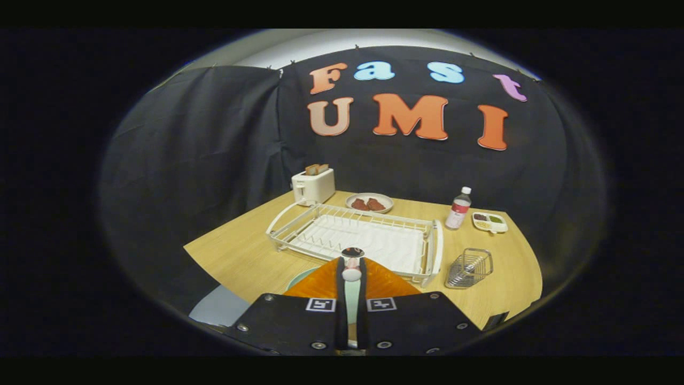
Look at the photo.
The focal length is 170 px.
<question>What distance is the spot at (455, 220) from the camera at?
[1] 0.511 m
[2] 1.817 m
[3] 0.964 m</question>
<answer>1</answer>
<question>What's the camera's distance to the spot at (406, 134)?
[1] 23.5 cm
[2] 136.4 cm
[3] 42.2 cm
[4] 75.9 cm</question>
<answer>4</answer>
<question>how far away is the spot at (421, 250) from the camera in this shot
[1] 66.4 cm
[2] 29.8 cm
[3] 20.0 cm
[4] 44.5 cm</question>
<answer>4</answer>
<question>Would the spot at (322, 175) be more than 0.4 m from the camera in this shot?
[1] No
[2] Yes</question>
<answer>2</answer>
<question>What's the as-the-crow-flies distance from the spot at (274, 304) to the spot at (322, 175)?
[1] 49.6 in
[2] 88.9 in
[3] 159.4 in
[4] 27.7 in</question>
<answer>4</answer>
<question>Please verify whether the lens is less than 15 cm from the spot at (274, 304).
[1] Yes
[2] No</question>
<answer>1</answer>
